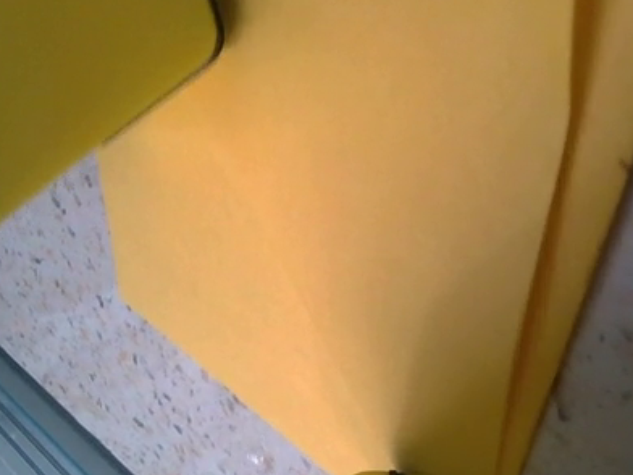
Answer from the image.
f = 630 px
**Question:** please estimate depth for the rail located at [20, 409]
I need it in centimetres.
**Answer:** 28.5

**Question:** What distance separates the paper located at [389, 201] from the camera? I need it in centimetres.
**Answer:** 7.2

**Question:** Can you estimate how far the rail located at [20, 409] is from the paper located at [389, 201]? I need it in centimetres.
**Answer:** 26.5

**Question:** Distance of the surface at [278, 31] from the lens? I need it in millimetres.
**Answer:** 75

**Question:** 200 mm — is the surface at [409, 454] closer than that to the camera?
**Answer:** yep

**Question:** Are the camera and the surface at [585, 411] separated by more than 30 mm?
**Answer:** yep

